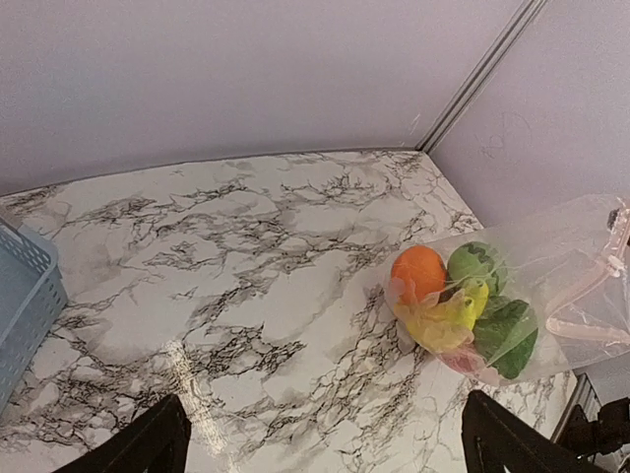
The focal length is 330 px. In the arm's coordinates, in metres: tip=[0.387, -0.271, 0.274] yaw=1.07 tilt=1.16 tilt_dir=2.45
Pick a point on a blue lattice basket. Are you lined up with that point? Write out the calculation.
Blue lattice basket: pixel (33, 298)
Going straight down, the gripper lands at: (222, 449)
Gap right in the picture ~ -0.201 m
Gap up in the picture ~ 0.084 m
Picture right, in the arm's axes = (cos(yaw), sin(yaw)) = (cos(1.07), sin(1.07)) = (0.480, 0.877)
Picture up, in the arm's axes = (-sin(yaw), cos(yaw)) = (-0.877, 0.480)
Move = gap right * picture right + gap up * picture up = -0.201 * (0.480, 0.877) + 0.084 * (-0.877, 0.480) = (-0.170, -0.136) m
Target = tip + move = (0.387, -0.271) + (-0.170, -0.136) = (0.217, -0.407) m
Distance to move = sqrt((-0.170)**2 + (-0.136)**2) = 0.218 m
Lined up (within 0.02 m)? 0.218 >= 0.02, so no
